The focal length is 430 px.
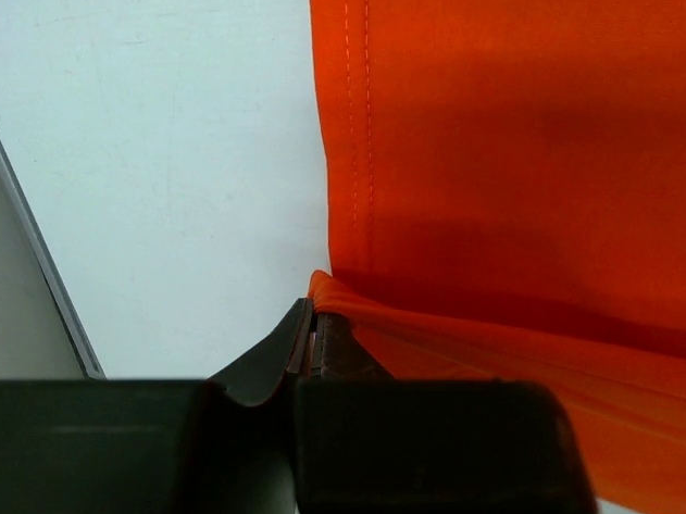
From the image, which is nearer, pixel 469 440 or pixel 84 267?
pixel 469 440

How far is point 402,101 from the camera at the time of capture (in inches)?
5.10

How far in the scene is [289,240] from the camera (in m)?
0.178

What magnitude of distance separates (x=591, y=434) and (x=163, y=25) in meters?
0.215

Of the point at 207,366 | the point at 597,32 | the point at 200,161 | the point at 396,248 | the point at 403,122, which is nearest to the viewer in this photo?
the point at 597,32

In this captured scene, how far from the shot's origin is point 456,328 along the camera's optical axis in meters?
0.153

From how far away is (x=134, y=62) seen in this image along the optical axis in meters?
0.169

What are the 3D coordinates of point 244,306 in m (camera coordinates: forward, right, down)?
(0.210, -0.049, 0.025)

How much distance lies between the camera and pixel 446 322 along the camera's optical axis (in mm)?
155

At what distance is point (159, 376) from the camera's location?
0.281m

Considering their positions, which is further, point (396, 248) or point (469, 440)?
point (396, 248)

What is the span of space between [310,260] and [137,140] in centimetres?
9.6

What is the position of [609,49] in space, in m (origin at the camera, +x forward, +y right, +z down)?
(0.104, 0.064, -0.050)

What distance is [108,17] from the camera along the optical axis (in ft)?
0.540

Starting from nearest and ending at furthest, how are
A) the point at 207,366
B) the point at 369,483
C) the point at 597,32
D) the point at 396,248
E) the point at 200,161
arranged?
the point at 369,483 → the point at 597,32 → the point at 396,248 → the point at 200,161 → the point at 207,366

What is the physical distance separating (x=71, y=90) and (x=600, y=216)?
0.220 m

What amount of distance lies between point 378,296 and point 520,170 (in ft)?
0.229

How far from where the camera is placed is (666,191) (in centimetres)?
11.3

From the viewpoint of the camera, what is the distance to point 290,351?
0.313 feet

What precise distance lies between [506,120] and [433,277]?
0.059 m

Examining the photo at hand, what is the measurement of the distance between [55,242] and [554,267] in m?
0.276

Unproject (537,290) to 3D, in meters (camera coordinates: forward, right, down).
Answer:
(0.140, 0.064, 0.011)
